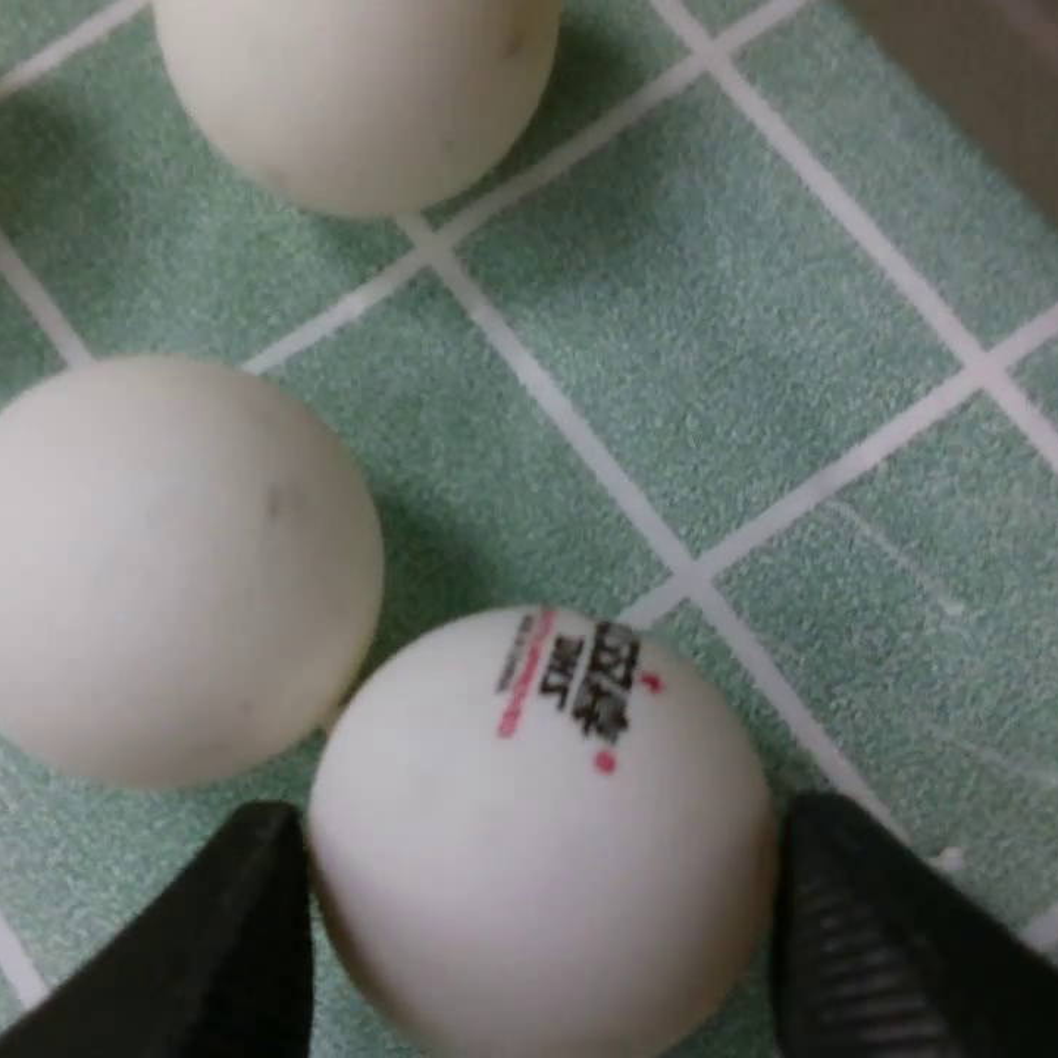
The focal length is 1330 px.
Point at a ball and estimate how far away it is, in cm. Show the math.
Position in the image: (156, 541)
Opposite edges: (155, 356), (155, 788)
Span in pixels = 788 − 356 = 432 px
True span ≈ 3.8 cm
Distance from the camera = focal length × true span / span in pixels = 1330 × 3.8 / 432 = 11.7 cm
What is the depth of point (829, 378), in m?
0.145
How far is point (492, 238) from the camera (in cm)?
15.0
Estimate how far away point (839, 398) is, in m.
0.145
